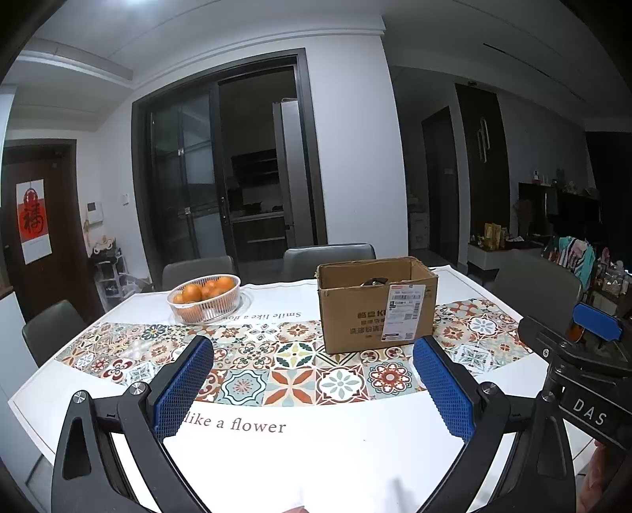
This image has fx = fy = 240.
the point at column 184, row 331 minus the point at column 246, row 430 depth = 1 foot
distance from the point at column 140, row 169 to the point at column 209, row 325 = 6 feet
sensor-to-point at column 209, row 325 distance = 2 feet
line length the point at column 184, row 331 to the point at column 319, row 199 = 4 feet
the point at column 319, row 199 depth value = 5 feet
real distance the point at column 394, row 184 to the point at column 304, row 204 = 2 feet
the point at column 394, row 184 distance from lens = 5 feet
